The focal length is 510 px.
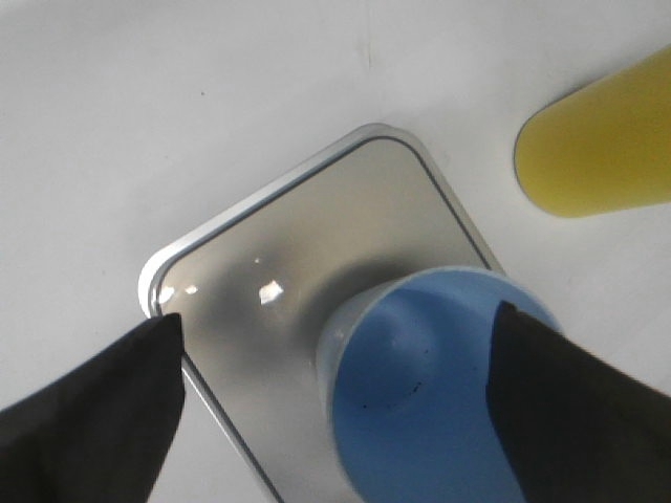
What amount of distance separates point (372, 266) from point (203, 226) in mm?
75

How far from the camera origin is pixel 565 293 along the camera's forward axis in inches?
10.96

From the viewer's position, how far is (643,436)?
67 mm

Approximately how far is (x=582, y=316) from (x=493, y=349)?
19.6 centimetres

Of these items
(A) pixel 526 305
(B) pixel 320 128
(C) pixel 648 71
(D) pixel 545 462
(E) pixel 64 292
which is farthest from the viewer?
(B) pixel 320 128

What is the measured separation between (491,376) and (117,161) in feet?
0.657

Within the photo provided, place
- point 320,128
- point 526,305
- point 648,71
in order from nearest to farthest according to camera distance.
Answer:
point 526,305 < point 648,71 < point 320,128

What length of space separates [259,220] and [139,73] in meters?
0.099

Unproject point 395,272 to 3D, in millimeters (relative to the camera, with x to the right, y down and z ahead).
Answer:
(26, 20, 225)

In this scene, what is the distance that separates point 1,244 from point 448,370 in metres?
0.202

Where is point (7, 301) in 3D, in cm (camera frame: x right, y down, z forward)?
(-14.6, 3.2, 23.0)

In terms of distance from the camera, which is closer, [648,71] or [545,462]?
[545,462]

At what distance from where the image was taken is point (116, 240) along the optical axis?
0.790 feet

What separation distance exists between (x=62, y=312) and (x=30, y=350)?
2.0 cm

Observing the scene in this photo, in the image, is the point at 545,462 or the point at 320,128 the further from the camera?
the point at 320,128

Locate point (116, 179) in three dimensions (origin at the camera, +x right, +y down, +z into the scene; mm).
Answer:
(-103, -23, 243)

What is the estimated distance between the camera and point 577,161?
234 millimetres

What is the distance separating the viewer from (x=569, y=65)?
29.3 cm

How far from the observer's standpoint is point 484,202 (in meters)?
0.274

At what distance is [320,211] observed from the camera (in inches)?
8.77

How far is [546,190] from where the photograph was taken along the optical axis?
262mm

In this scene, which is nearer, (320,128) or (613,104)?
(613,104)

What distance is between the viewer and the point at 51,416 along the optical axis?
0.221ft
